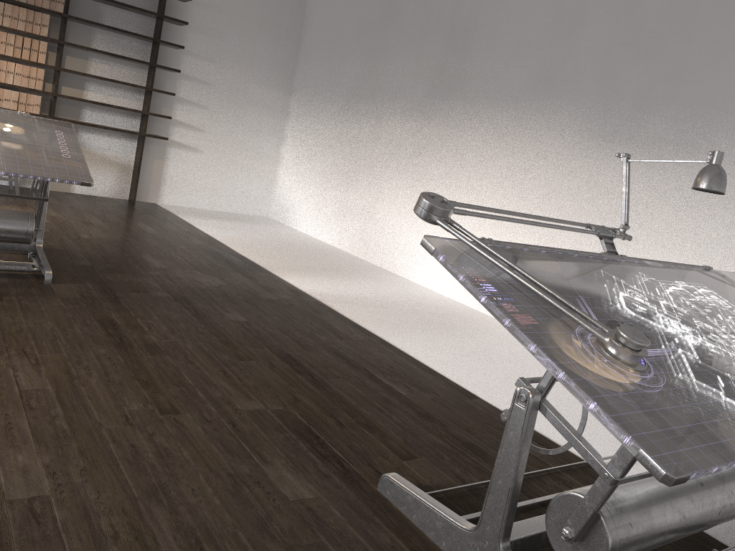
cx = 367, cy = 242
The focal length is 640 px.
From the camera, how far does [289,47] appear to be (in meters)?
8.35

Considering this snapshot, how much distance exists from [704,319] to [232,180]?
6.87 m

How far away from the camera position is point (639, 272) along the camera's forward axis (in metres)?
2.41

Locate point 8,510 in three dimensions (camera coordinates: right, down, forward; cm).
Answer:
(-96, 71, 169)

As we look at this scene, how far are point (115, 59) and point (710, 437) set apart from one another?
7257 mm

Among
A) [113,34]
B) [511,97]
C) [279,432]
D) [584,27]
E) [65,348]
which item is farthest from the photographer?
[113,34]

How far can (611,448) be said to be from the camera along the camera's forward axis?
118 inches

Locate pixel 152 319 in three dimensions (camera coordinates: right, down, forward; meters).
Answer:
(-1.17, 0.42, 3.46)

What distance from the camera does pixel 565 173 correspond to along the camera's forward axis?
484cm

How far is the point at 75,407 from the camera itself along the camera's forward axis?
2.32 meters

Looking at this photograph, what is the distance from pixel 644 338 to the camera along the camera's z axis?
1.63 meters

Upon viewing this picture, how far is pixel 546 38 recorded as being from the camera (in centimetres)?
509

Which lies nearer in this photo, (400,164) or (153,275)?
(153,275)

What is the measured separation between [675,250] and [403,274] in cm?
274

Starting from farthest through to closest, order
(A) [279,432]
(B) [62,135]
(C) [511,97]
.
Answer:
(C) [511,97]
(B) [62,135]
(A) [279,432]

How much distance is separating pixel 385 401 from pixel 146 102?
18.6 feet

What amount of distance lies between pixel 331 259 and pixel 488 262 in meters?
4.64

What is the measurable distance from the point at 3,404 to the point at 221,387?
0.83 metres

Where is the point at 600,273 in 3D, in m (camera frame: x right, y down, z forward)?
(0.81, 0.11, 2.21)

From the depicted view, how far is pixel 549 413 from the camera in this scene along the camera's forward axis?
169cm

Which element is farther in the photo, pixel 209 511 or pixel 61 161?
pixel 61 161

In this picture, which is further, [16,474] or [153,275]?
[153,275]

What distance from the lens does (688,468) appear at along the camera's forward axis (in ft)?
4.20
